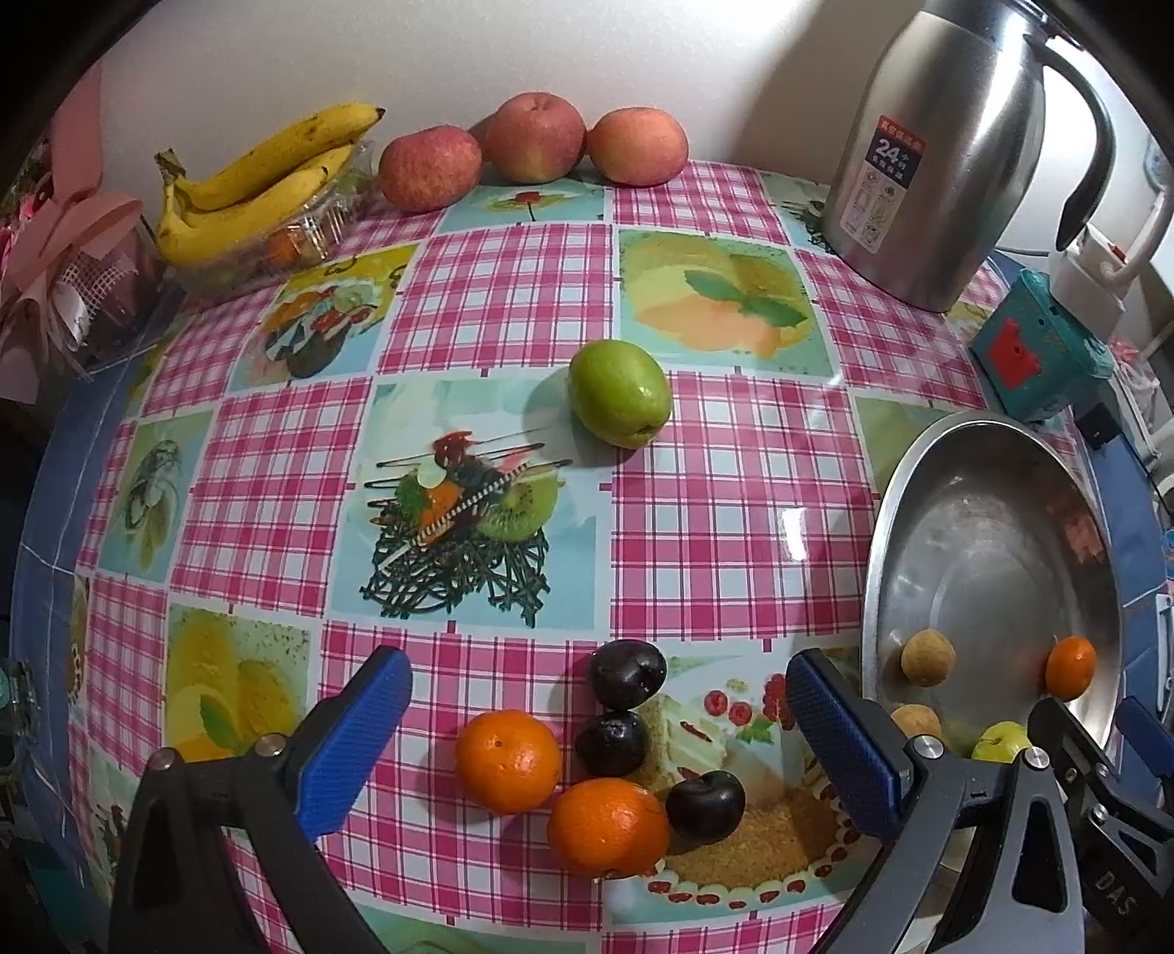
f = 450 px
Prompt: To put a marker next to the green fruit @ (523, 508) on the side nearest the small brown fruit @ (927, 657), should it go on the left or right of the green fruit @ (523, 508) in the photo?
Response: right

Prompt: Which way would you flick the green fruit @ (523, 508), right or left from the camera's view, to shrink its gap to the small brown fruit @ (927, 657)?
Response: right

